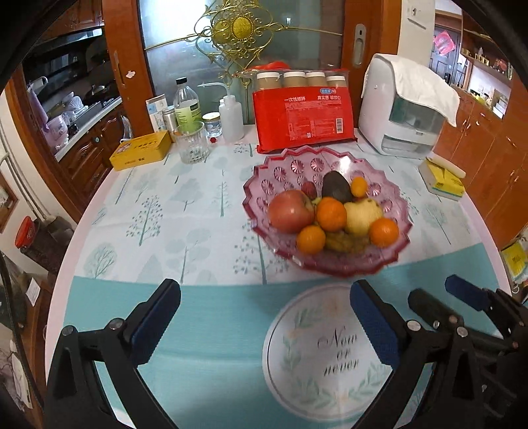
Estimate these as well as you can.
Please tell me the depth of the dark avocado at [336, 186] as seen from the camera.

The dark avocado at [336, 186] sits about 33.3 centimeters away.

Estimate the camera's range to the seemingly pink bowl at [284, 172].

Depth: 37.3 centimeters.

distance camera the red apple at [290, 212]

Somewhere near 27.1 centimeters.

